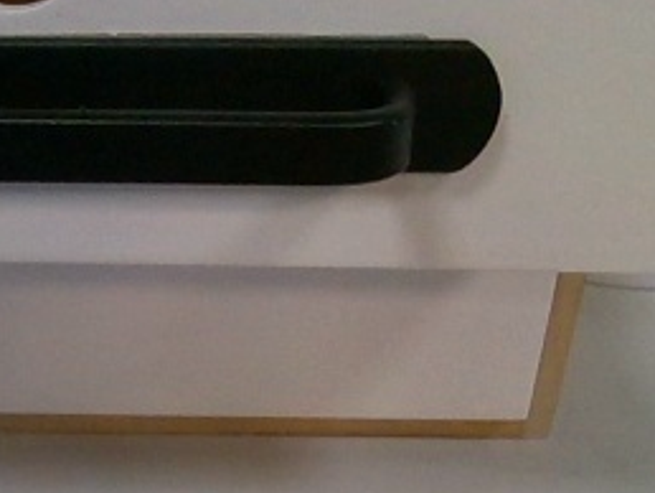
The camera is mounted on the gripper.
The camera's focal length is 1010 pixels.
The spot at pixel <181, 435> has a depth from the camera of 38.3 centimeters.
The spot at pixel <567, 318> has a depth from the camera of 38.8 centimeters.
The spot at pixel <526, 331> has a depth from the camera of 39.6 centimeters.
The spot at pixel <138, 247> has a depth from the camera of 24.7 centimeters.
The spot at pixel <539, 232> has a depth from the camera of 25.5 centimeters.
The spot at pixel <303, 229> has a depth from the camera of 24.9 centimeters.
